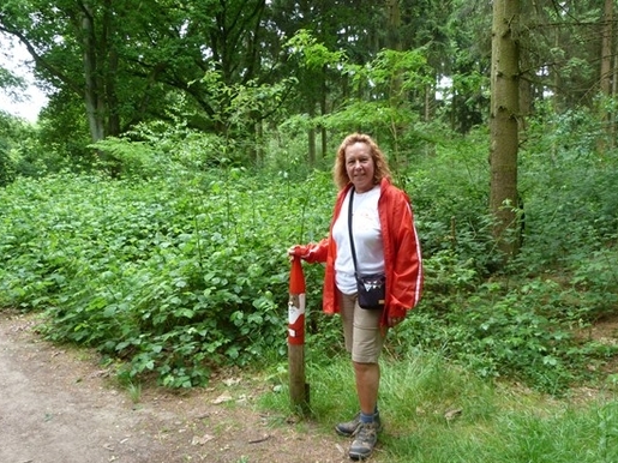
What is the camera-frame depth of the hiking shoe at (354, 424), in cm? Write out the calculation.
Opposite edges: (334, 429), (380, 419)
Real size parallel to the image plane ≈ 27.4 cm
Size in the image = sqrt((380 - 334)^2 + (429 - 419)^2) = 47 px
Focal length ≈ 520 px
Distance from the camera = focal length * real size / size in the image = 520 * 27.4 / 47 = 303.1 cm
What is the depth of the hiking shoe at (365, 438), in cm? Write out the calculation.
Opposite edges: (369, 422), (357, 460)
Real size parallel to the image plane ≈ 21.8 cm
Size in the image = sqrt((369 - 357)^2 + (460 - 422)^2) = 40 px
Distance from the camera = focal length * real size / size in the image = 520 * 21.8 / 40 = 283.4 cm
